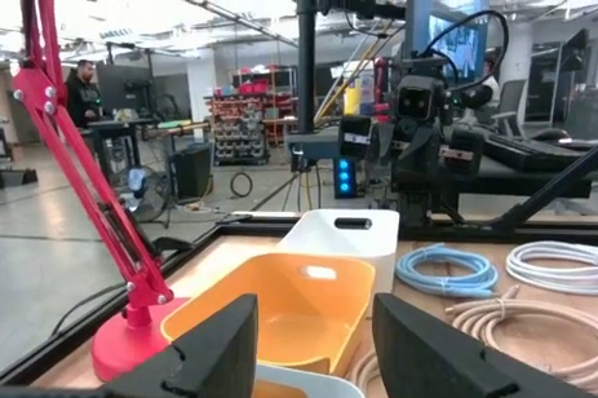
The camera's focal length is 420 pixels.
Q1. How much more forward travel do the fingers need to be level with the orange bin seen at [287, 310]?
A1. 29.2 centimeters.

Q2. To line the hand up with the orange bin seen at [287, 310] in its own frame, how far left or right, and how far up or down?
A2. 0.6 centimeters to the right and 16.9 centimeters down.

